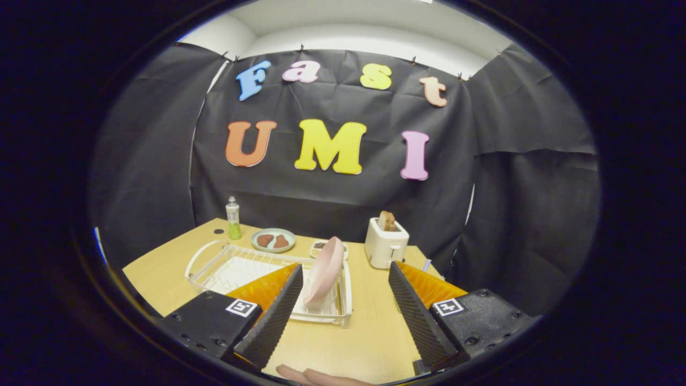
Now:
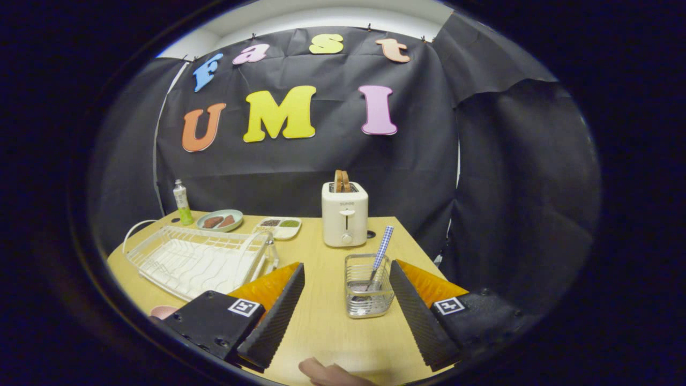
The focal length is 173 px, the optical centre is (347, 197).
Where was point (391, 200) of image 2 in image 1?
[414, 231]
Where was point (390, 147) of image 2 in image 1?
[420, 188]
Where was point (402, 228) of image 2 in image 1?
[421, 255]
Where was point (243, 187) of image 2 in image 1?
[289, 209]
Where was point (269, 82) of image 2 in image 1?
[323, 111]
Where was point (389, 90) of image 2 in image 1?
[426, 137]
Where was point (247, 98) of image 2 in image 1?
[301, 124]
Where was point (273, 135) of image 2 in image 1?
[324, 167]
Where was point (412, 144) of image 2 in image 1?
[437, 187]
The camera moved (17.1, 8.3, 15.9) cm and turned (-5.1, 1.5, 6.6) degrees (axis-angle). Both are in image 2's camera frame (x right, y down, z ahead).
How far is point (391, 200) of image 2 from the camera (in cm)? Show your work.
Match in image 1: (414, 231)
Lens distortion: too large to triangulate
Estimated depth ≈ 78.6 cm
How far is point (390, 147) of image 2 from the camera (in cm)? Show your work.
Match in image 1: (420, 188)
Lens distortion: too large to triangulate
Estimated depth ≈ 73.2 cm
